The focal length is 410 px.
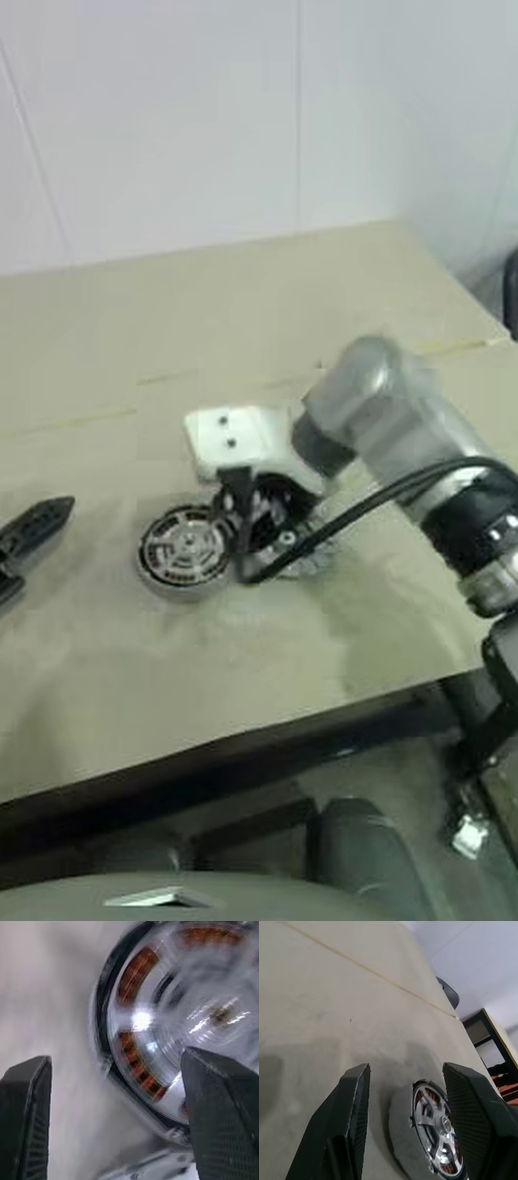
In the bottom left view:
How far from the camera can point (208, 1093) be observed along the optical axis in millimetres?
87

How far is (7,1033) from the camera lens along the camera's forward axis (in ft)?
0.549

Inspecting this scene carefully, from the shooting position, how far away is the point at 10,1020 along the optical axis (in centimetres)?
16.8

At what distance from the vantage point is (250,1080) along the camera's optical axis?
0.080 metres

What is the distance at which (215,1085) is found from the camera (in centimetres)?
8.3

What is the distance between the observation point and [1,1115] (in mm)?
69

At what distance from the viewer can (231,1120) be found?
7.5 cm

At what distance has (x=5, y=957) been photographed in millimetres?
169

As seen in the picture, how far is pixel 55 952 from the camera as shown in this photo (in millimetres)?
168

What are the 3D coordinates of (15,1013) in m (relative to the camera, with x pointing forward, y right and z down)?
(0.167, -0.048, -0.016)

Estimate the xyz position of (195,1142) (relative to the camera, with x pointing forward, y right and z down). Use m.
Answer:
(0.098, 0.015, 0.021)
